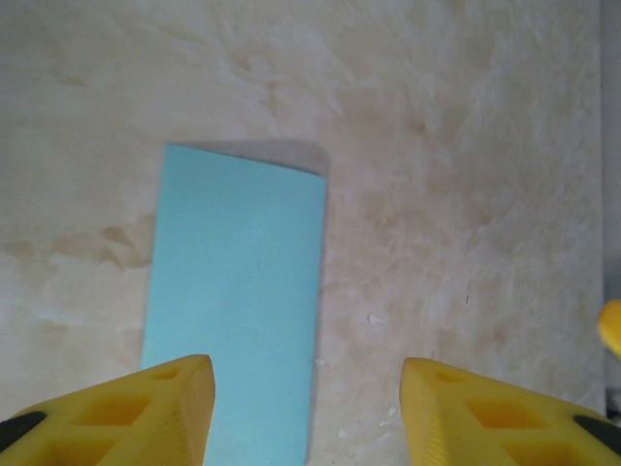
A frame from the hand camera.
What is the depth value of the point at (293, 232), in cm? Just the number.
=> 23.2
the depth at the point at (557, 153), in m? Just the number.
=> 0.439
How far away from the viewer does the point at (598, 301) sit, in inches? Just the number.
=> 20.1
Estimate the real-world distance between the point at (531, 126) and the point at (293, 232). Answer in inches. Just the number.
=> 12.7
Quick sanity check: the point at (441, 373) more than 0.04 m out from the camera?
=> yes
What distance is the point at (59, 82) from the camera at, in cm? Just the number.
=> 16.4
